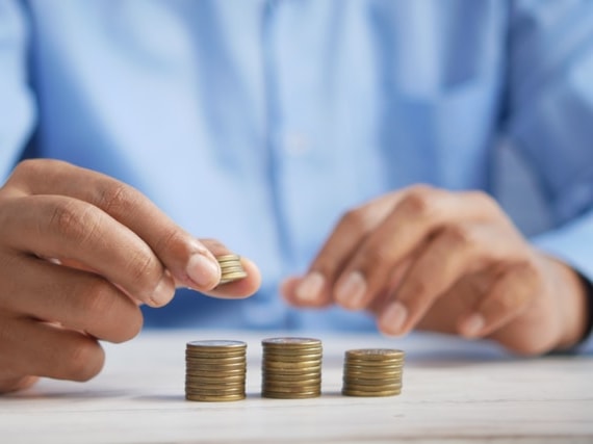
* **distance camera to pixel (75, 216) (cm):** 61.1
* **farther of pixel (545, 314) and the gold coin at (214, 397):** pixel (545, 314)
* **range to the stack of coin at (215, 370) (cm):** 61.6
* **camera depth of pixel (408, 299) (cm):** 75.7
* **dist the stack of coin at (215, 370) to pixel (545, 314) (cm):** 25.6
